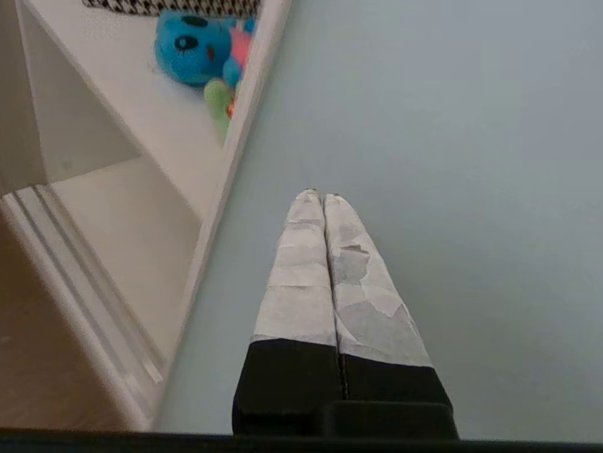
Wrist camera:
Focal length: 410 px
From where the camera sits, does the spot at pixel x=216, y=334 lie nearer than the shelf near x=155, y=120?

yep

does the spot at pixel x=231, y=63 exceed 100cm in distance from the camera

nope

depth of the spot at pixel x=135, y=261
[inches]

36in

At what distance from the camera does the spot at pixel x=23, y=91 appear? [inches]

30in

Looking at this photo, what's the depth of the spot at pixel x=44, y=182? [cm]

95cm

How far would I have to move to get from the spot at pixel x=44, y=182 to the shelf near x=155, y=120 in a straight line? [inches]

24in

